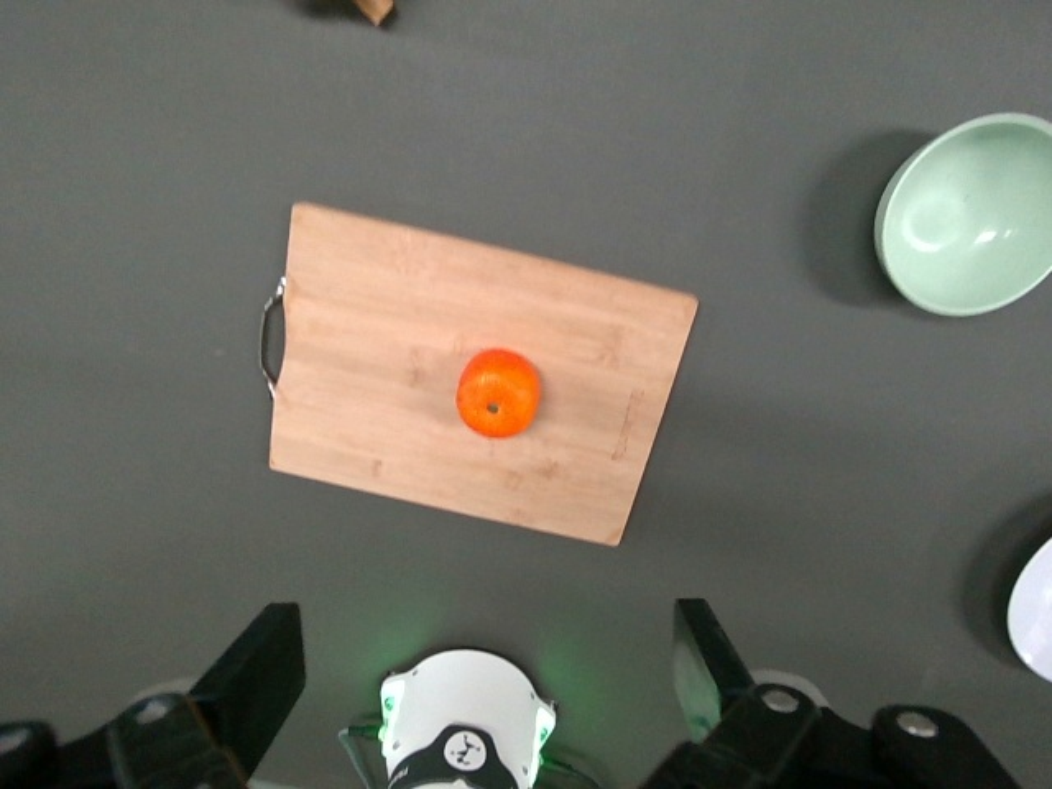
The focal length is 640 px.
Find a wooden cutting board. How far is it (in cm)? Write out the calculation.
Pixel: (392, 304)
Opposite edges: (287, 335), (658, 422)
Apparent size = √((658 − 287)² + (422 − 335)²) = 381 px
Physical size ≈ 32.5 cm
Depth = focal length × physical size ÷ apparent size = 640 × 32.5 ÷ 381 = 54.6 cm
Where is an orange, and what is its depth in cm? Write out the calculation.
Pixel: (498, 390)
Opposite edges: (485, 434), (512, 352)
Apparent size = √((512 − 485)² + (434 − 352)²) = 86 px
Physical size ≈ 6.9 cm
Depth = focal length × physical size ÷ apparent size = 640 × 6.9 ÷ 86 = 51.3 cm
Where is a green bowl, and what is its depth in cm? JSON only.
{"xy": [962, 230], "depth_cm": 48.9}
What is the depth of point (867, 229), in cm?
50.2
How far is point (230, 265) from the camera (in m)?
0.529
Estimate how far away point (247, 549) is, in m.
0.623
